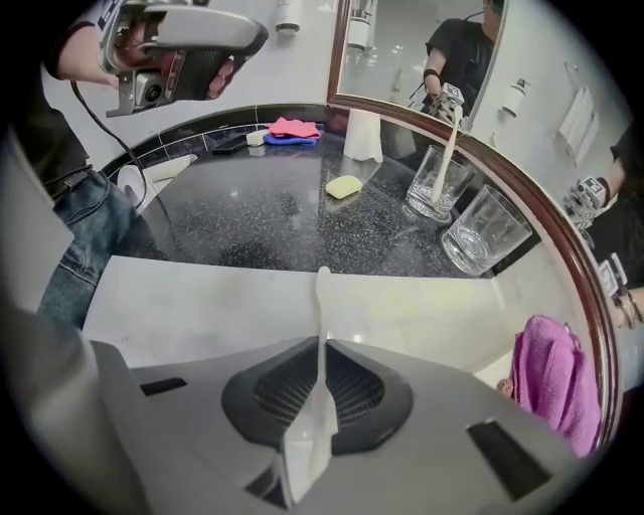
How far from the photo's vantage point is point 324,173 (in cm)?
24.8

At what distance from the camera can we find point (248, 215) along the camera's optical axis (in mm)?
176

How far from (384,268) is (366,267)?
20 mm

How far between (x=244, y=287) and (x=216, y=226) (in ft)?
0.318

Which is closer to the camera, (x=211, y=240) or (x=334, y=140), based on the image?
(x=211, y=240)

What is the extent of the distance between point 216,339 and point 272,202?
0.561 ft

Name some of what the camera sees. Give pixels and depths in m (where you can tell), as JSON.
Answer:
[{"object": "toothbrush", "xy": [323, 300], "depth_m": 0.127}, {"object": "empty cup", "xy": [485, 230]}]

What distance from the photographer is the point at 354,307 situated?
12.6 cm

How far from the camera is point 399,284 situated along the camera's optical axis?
0.141m

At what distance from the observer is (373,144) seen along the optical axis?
26.2 centimetres

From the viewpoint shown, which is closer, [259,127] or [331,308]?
[331,308]

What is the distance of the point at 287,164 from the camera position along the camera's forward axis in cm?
26.1

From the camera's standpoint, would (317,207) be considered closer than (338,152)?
Yes

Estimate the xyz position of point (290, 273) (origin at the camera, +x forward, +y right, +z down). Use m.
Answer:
(0.138, -0.031, 0.012)

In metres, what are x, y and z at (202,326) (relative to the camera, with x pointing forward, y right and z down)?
(0.103, -0.104, 0.057)

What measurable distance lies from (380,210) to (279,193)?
0.486 feet

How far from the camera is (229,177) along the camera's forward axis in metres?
0.228

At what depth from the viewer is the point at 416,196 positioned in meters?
0.208
